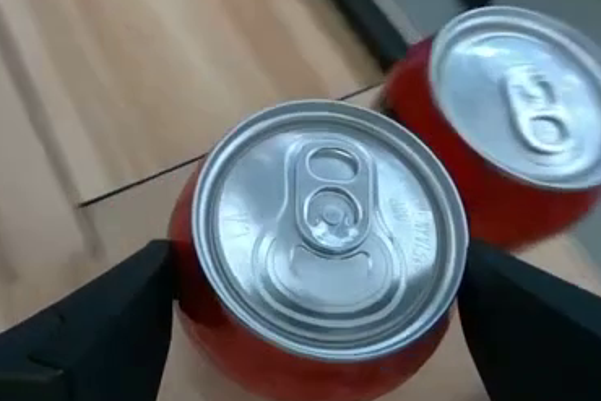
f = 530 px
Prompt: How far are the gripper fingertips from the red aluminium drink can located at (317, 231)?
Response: 1.2 centimetres

